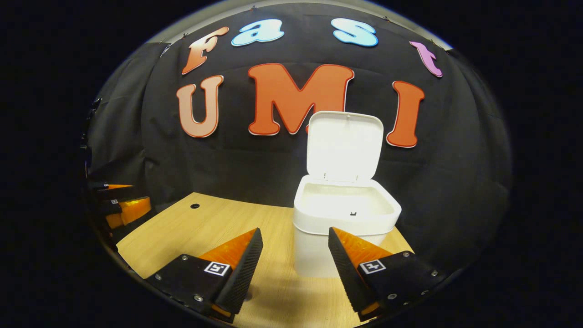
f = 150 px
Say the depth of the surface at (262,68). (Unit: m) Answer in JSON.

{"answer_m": 0.396}

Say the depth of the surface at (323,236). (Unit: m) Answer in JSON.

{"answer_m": 0.211}

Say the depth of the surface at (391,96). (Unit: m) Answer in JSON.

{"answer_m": 0.397}

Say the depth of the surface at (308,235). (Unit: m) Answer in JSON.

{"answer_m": 0.219}

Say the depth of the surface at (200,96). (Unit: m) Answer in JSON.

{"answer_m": 0.460}

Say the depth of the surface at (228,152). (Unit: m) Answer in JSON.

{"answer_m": 0.565}

